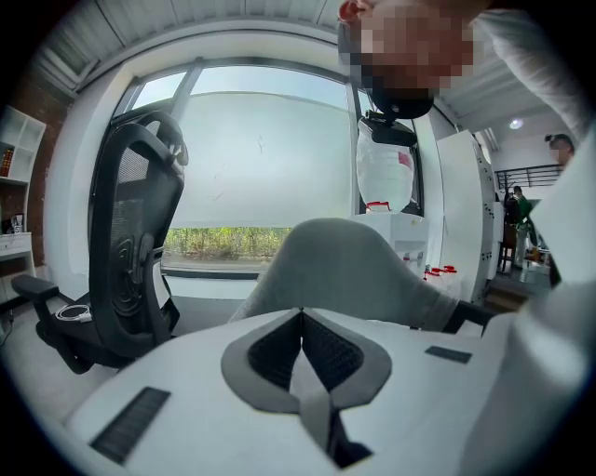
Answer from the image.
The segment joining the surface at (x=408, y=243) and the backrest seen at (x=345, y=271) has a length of 345 mm.
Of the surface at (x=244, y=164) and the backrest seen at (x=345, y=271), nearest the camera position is the backrest seen at (x=345, y=271).
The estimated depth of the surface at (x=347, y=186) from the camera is 1113 mm.
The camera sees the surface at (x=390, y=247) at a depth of 321 mm.
